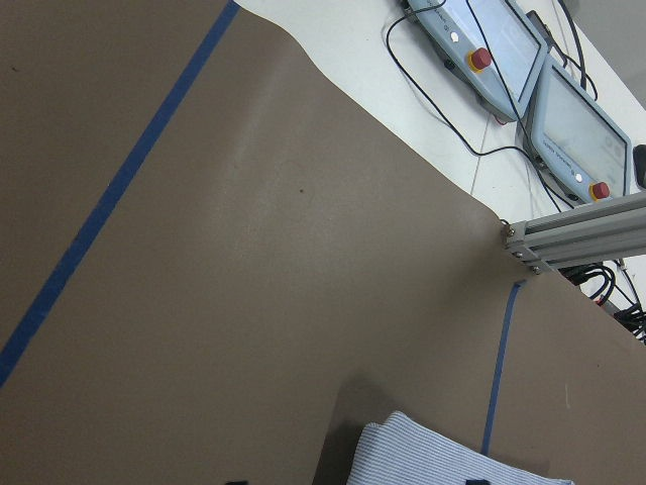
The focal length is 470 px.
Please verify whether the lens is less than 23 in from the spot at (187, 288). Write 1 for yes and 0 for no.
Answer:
1
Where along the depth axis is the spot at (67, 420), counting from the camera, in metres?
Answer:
Estimated at 0.270 m.
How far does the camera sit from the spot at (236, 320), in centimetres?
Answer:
The camera is 34.0 cm from the spot at (236, 320).
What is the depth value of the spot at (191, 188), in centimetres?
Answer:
Roughly 34.0 cm.
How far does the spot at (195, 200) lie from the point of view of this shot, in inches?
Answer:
Roughly 13.4 in.
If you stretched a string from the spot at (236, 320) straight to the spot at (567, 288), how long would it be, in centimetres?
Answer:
Just about 44.8 cm.
